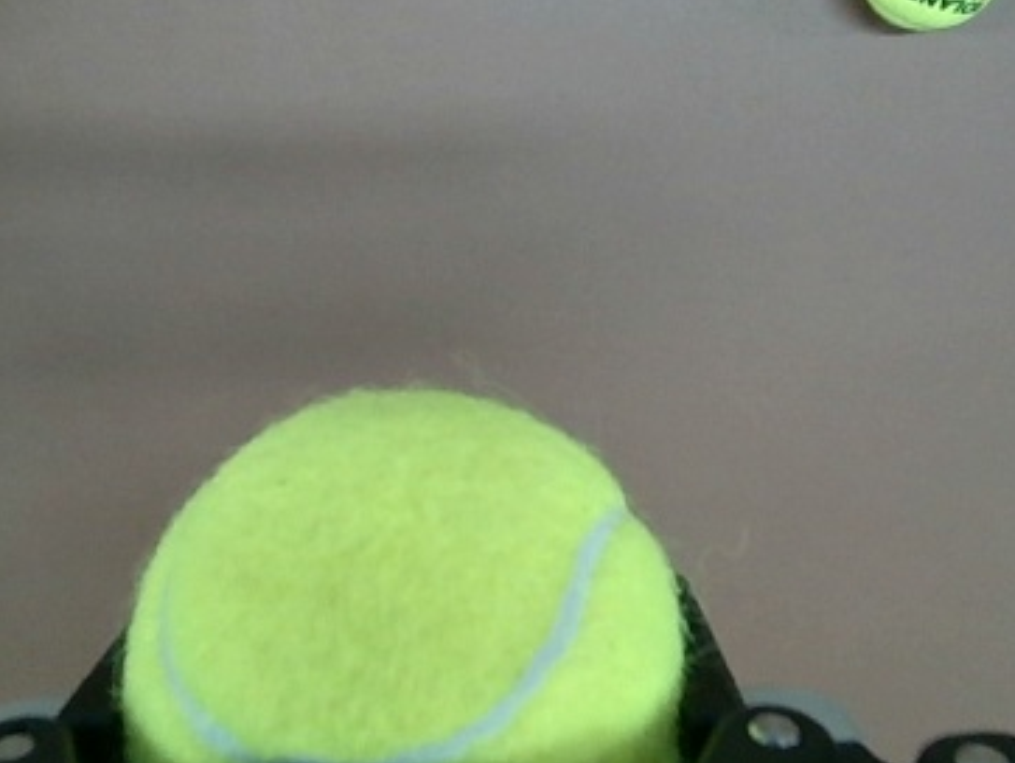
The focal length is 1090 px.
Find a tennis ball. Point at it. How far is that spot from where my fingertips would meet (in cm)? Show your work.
Where the fingertips would meet: at (422, 618), depth: about 16.4 cm
Tennis ball: at (405, 669), depth: about 10.5 cm
Ahead = object depth - fingertip depth = 10.5 - 16.4 = -5.9 cm
Right of the fingertips: about 0.2 cm
Down from the fingertips: about -1.6 cm
Total distance = sqrt(ahead^2 + right^2 + down^2) = sqrt((-5.9)^2 + 0.2^2 + (-1.6)^2) = 6.1 cm
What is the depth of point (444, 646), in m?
0.107
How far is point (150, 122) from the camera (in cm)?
58.9
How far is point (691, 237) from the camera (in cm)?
59.0
